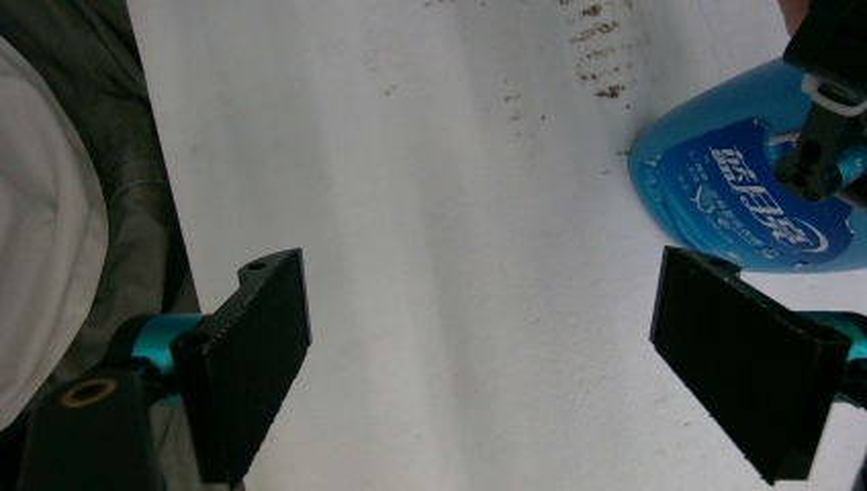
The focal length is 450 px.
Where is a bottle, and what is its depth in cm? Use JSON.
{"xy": [708, 150], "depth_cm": 17.4}
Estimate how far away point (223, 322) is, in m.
0.072
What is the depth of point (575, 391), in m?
0.235
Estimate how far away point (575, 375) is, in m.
0.235
